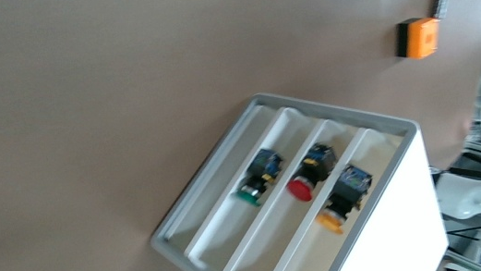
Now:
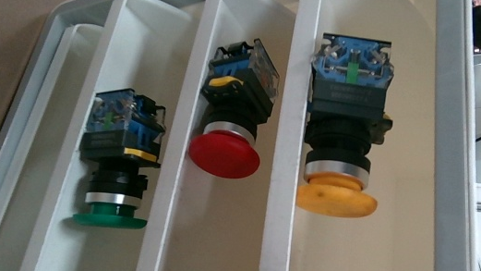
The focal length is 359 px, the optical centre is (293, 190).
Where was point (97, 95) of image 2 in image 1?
[261, 149]
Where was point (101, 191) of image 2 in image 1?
[249, 187]
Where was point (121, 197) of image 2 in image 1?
[255, 192]
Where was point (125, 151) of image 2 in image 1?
[263, 176]
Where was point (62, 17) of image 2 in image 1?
[256, 100]
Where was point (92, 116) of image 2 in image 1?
[256, 156]
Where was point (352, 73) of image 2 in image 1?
[352, 182]
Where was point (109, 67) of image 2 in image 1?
[269, 136]
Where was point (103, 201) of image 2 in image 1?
[248, 191]
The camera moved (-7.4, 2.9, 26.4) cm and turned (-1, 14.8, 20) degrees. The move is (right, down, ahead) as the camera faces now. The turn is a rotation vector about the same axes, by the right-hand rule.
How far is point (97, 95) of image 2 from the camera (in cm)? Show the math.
In image 1: (261, 149)
Lens distortion: small
Without the rotation = (261, 149) rotated by (1, -14.8, -20) degrees = (150, 171)
Shift in y = 171 - 95 = 76 px
Pixels from centre = 171 - 190 = -19 px
Depth = (focal length * move down - pixels from centre * move ahead) / shift = (359 * 2.9 - (-19) * 26.4) / 76 = (1041.1 - (-501.6)) / 76 = 1542.7 / 76 = 20.3 cm
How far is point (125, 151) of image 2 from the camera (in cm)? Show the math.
In image 1: (263, 176)
Lens distortion: small
Without the rotation = (263, 176) rotated by (1, -14.8, -20) degrees = (163, 197)
Shift in y = 197 - 151 = 46 px
Pixels from centre = 197 - 190 = 7 px
Depth = (focal length * move down - pixels from centre * move ahead) / shift = (359 * 2.9 - 7 * 26.4) / 46 = (1041.1 - 184.8) / 46 = 856.3 / 46 = 18.6 cm
